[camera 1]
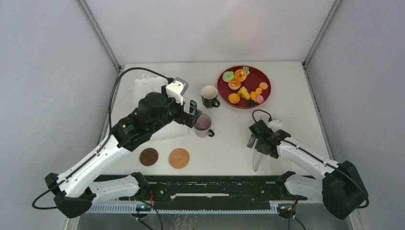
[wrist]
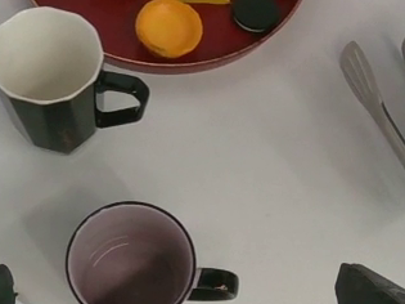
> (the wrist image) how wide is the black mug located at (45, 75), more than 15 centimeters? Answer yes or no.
no
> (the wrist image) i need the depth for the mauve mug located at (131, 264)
45.0 centimeters
